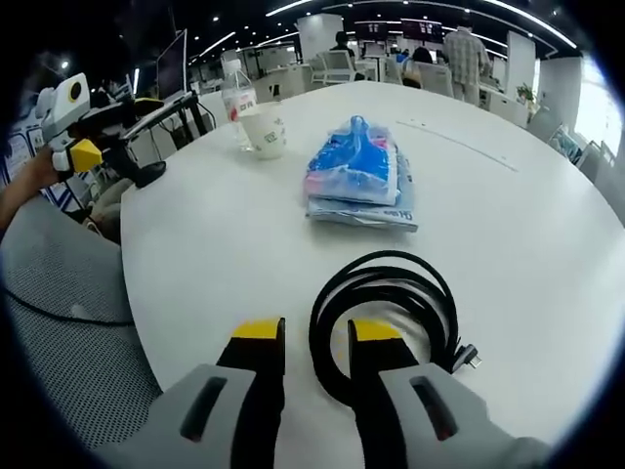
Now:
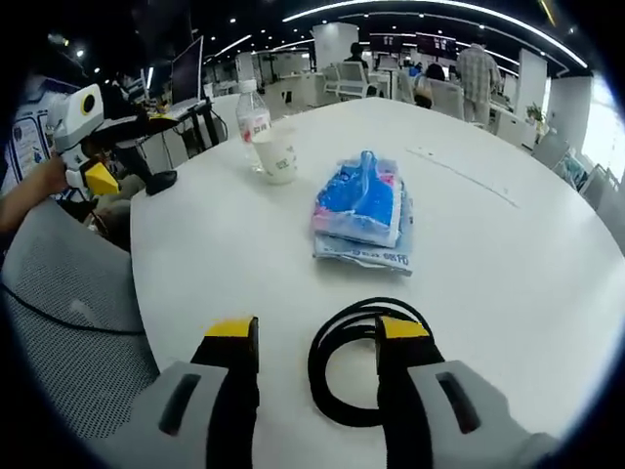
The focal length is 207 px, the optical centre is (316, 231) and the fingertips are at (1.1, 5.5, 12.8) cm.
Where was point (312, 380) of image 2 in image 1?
[314, 356]
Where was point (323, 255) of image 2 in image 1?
[317, 213]
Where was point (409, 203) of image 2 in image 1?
[406, 164]
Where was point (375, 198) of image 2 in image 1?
[369, 157]
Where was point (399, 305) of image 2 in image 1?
[406, 258]
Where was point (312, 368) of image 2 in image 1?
[313, 341]
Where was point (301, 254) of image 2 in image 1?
[294, 220]
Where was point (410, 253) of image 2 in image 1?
[412, 209]
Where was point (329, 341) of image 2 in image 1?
[332, 309]
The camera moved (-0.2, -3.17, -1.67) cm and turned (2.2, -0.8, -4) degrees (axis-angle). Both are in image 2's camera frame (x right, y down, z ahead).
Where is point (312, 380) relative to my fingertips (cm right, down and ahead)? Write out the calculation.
Match in image 1: (314, 356)
Lens distortion: too large to triangulate
Estimated depth: about 13.3 cm
Right of the camera: about -0.4 cm
Down from the camera: about 11.9 cm
Offset = (right, down, depth) - fingertips = (-0.4, 11.9, 13.3) - (1.1, 5.5, 12.8) = (-1.5, 6.4, 0.5) cm
Would closing now pinch that exact spot? no
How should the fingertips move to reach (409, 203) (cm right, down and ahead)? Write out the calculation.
Match in image 1: (406, 164)
Lens distortion: too large to triangulate
Estimated depth: about 26.2 cm
Right of the camera: about 12.8 cm
Down from the camera: about -3.8 cm
Offset = (right, down, depth) - fingertips = (12.8, -3.8, 26.2) - (1.1, 5.5, 12.8) = (11.7, -9.3, 13.4) cm
Would closing now pinch that exact spot? no
